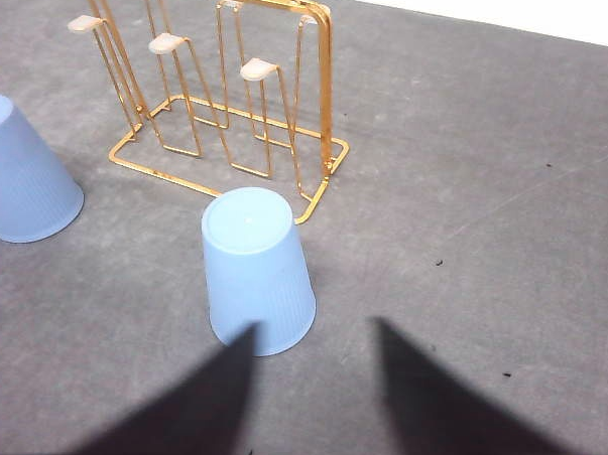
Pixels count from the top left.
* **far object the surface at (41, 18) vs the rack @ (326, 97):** surface at (41, 18)
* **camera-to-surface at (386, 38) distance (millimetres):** 635
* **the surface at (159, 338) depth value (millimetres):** 349
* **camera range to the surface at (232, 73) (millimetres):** 587
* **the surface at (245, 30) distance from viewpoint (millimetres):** 660
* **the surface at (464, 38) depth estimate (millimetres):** 629
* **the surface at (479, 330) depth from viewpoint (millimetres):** 345
